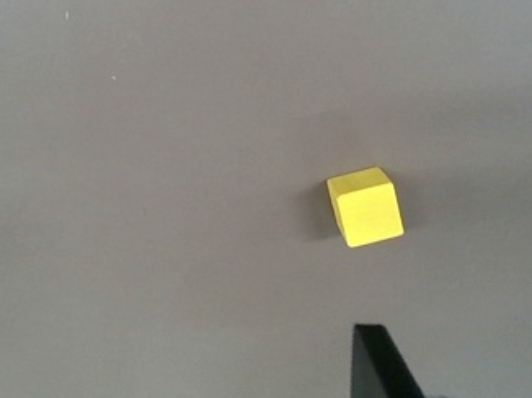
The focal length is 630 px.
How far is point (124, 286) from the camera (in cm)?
60.5
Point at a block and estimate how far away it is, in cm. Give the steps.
Position in the image: (366, 207)
Endpoints: (356, 172), (375, 241)
Span in the image = sqrt((375 - 356)**2 + (241 - 172)**2) = 72 px
Actual span ~ 6.2 cm
Depth = focal length * actual span / span in the image = 630 * 6.2 / 72 = 54.2 cm
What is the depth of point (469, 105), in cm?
56.6
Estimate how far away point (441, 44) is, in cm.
55.6
